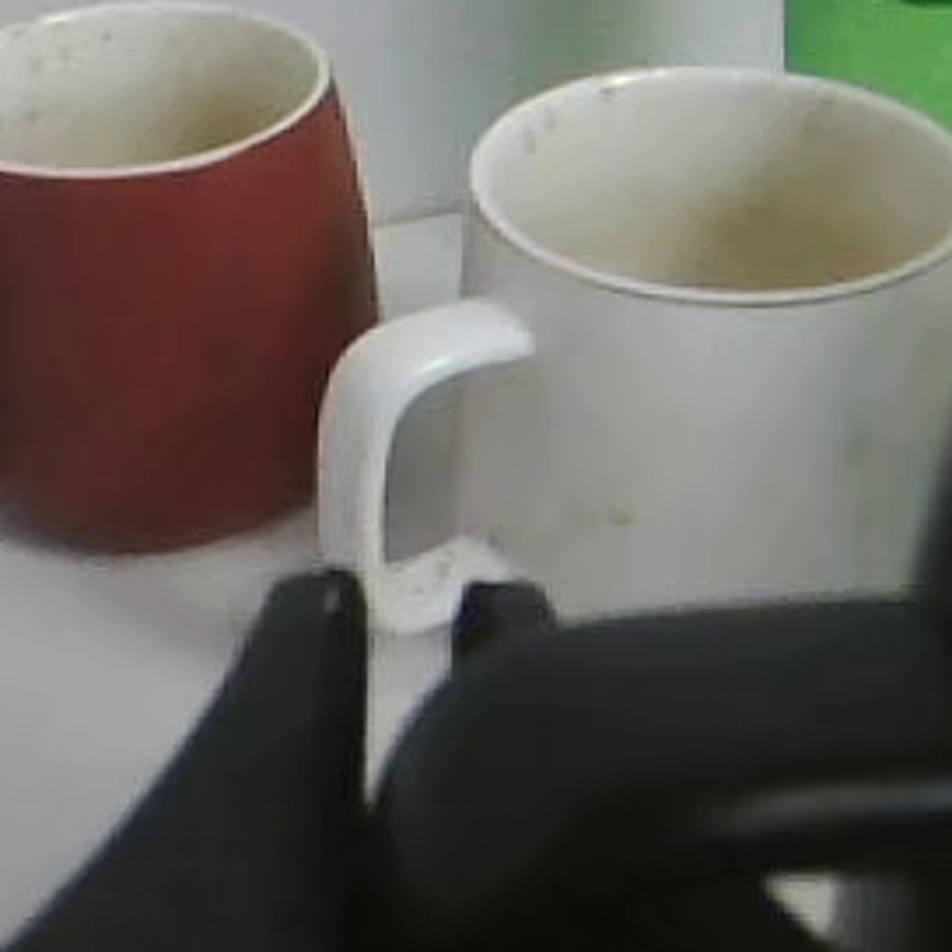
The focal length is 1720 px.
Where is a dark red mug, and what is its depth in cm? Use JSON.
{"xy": [124, 264], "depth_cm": 29.8}
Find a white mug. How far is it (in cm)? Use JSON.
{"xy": [719, 337], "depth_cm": 24.8}
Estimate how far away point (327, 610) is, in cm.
10.9
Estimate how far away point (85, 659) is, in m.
0.31
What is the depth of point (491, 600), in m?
0.11
